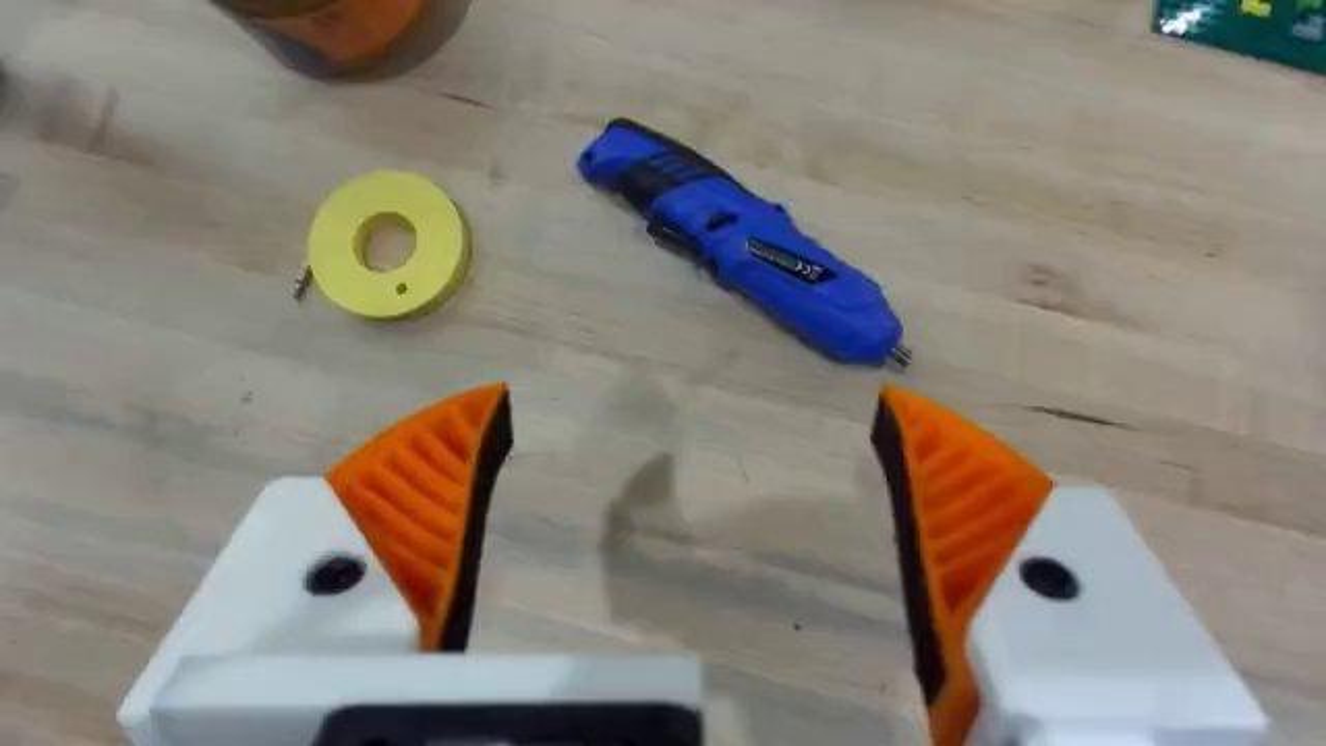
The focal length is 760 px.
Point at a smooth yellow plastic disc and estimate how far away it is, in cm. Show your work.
Position in the image: (376, 293)
Edges: (309, 245), (467, 245)
Span in the image = 467 - 309 = 158 px
Real span ≈ 9.2 cm
Depth = focal length · real span / span in the image = 760 · 9.2 / 158 = 44.3 cm
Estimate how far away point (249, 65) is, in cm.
47.5
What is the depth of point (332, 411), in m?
0.437
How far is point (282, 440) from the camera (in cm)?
43.4
